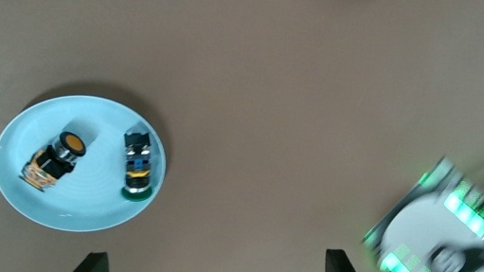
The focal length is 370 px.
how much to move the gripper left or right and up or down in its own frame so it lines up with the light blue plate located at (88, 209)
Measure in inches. left by 7.4 in, down by 3.2 in
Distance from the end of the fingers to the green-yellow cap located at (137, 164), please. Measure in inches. ~11.0 in
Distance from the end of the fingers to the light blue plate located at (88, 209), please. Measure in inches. ~14.3 in
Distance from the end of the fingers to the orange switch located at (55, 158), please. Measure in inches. ~12.3 in
